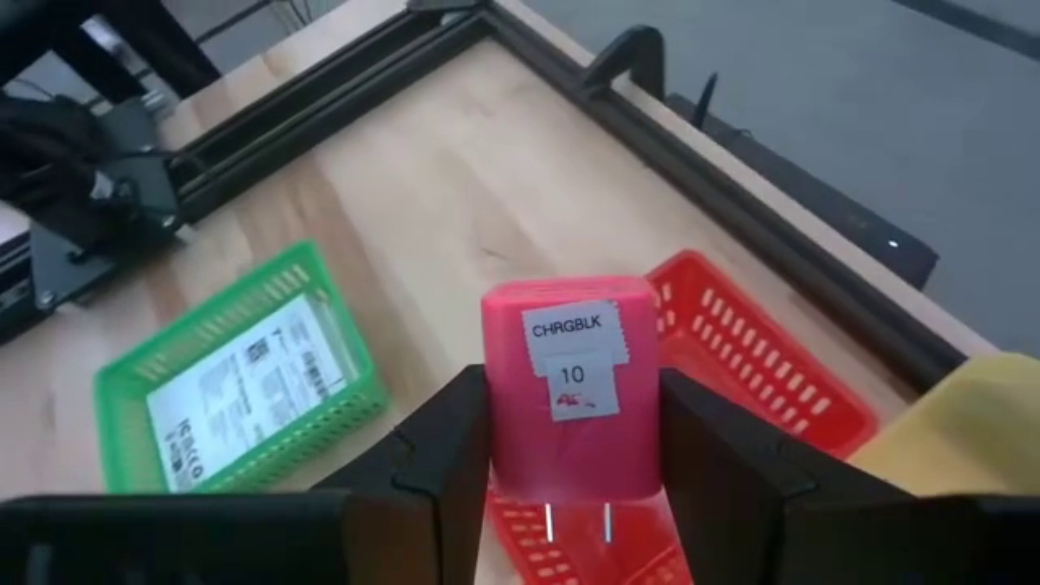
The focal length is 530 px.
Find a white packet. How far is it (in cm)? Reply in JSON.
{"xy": [241, 377], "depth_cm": 31.2}
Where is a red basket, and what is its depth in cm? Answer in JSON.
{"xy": [751, 372], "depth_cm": 26.3}
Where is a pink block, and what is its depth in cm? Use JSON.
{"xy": [572, 390], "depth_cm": 9.0}
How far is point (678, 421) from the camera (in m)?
0.09
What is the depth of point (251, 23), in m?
1.92
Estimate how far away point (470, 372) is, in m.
0.10
